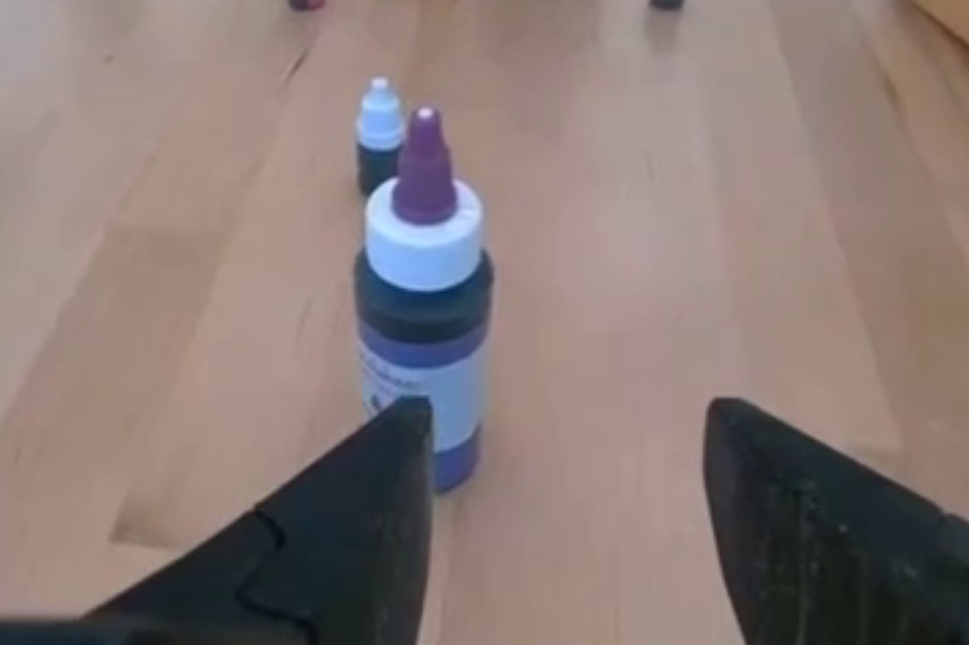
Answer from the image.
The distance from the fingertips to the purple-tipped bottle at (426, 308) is 0.10 m.
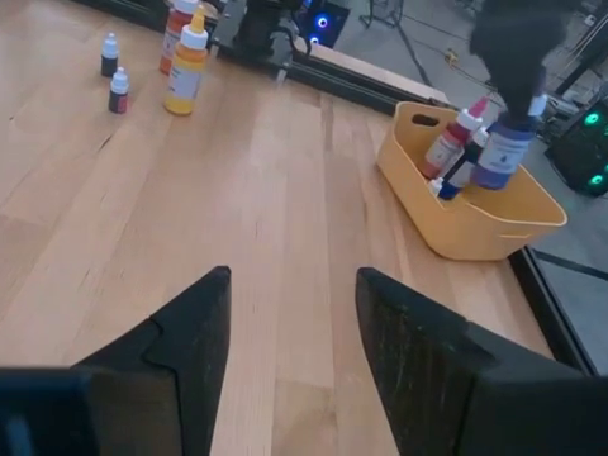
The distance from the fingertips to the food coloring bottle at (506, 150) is 0.37 m.
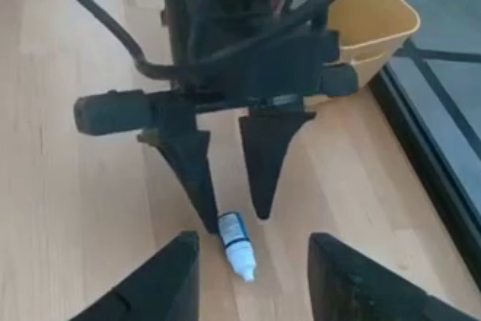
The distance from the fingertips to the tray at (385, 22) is 0.42 m.
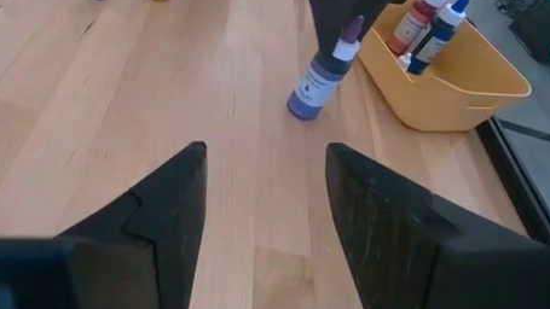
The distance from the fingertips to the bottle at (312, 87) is 0.27 m.
